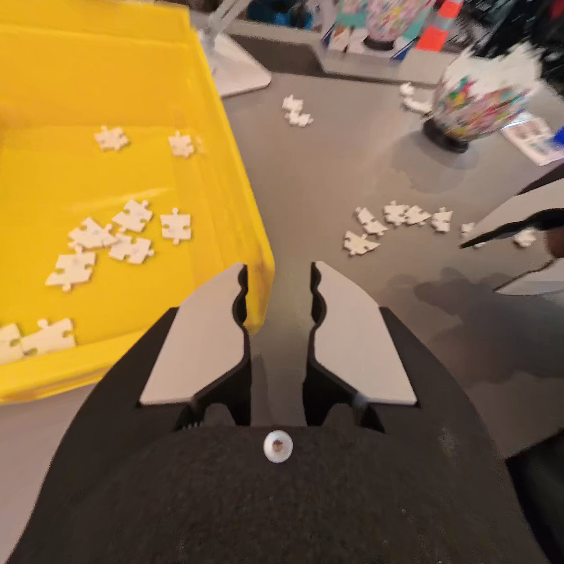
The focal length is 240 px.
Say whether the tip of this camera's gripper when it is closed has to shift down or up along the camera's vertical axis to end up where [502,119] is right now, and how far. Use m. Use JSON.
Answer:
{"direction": "up", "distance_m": 0.223}

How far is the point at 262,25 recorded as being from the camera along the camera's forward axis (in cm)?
47.0

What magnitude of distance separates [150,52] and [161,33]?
0.019m

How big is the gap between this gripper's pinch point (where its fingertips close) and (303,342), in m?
0.096

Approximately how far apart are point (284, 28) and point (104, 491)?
0.710 meters

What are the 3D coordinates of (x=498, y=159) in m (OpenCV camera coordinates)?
(0.386, -0.219, 0.422)

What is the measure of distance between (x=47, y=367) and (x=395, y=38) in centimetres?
75.3

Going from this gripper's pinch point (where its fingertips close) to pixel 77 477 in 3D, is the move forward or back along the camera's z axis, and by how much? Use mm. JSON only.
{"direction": "back", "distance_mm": 95}

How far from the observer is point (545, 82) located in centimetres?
269.7

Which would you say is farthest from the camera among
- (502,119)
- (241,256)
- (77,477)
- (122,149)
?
(502,119)

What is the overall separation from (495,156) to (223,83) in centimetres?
48.3

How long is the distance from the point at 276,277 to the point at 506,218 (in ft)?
0.681

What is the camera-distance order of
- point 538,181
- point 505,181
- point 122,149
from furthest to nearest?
1. point 505,181
2. point 122,149
3. point 538,181

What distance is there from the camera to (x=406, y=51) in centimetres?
51.8

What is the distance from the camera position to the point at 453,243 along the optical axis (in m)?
0.305

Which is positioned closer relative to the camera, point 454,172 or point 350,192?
point 350,192

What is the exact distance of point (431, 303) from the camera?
25.7 cm

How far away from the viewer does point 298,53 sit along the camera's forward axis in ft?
1.470

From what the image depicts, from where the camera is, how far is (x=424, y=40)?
153.5 centimetres

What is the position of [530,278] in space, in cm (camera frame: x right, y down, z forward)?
(19.2, -0.3, 18.3)

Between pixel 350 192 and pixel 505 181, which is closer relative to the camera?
pixel 350 192

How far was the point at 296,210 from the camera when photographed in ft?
0.910

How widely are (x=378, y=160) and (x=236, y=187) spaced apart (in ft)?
0.946

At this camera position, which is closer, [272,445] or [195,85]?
[272,445]

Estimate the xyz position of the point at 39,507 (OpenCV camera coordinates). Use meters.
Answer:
(-0.045, 0.042, 0.044)

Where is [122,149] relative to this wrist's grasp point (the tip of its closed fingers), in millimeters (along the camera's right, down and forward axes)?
(-176, -137, 119)

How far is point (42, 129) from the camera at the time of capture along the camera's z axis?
252mm
